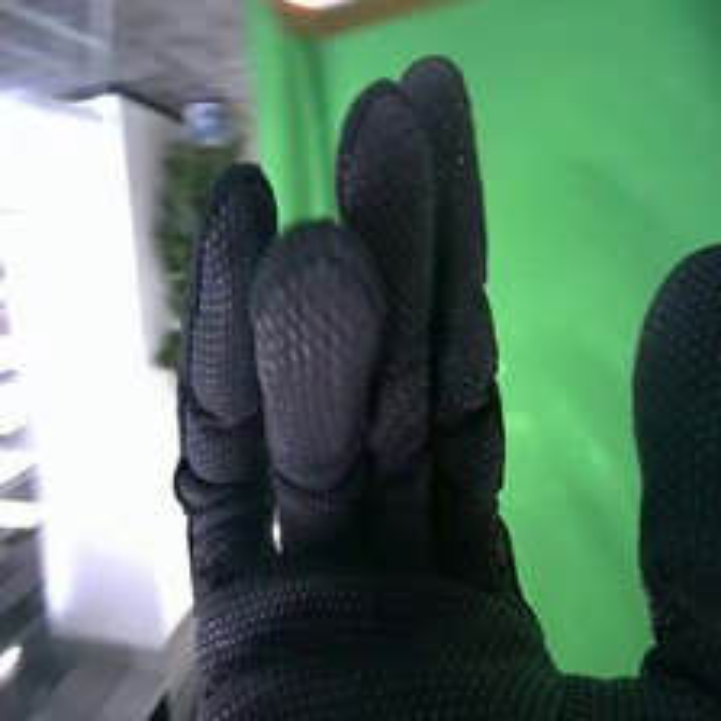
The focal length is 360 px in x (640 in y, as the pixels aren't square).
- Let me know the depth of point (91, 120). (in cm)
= 238
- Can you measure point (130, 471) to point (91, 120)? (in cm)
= 136
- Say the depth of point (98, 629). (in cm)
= 273
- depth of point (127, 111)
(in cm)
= 238
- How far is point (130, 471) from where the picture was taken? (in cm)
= 259
